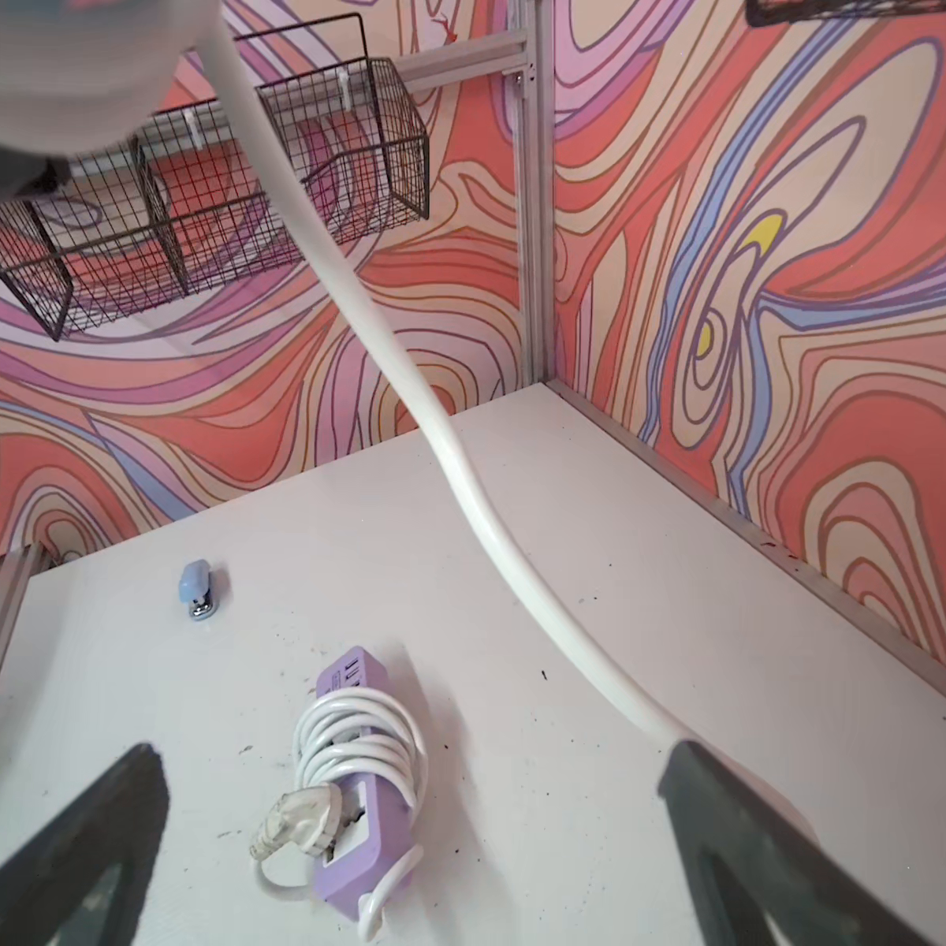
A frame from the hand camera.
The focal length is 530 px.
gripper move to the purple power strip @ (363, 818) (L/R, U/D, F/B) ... Left by 1.1 inches / down by 8.3 inches / forward by 4.9 inches.
